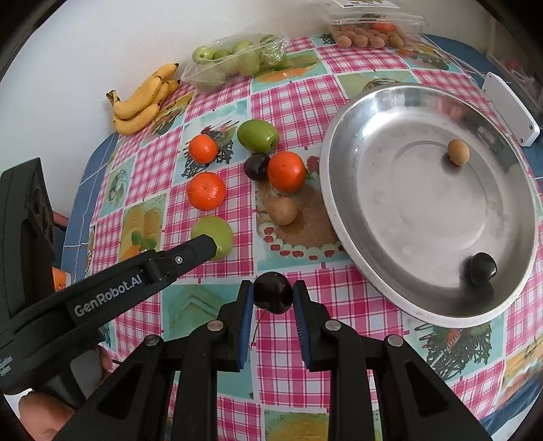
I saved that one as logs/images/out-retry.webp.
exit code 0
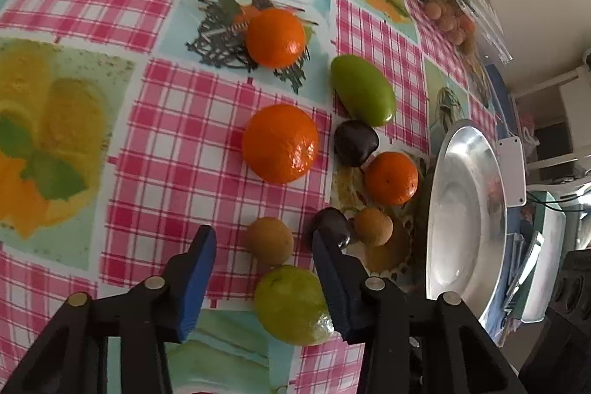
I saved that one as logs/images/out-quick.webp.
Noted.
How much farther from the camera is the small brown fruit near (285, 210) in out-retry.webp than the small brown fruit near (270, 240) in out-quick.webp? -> 4.0 cm
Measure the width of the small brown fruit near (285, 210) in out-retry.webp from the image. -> 2.4 cm
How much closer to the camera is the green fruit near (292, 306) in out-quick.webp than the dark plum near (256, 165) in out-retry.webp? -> 7.9 cm
